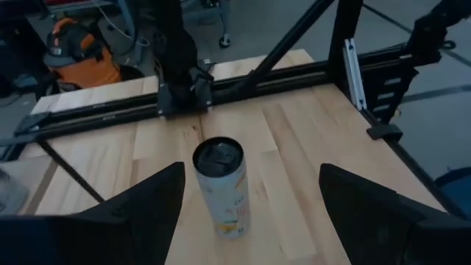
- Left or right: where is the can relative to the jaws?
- Left.
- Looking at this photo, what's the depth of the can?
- 9.4 inches.
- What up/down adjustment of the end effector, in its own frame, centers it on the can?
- Down 2.8 inches.
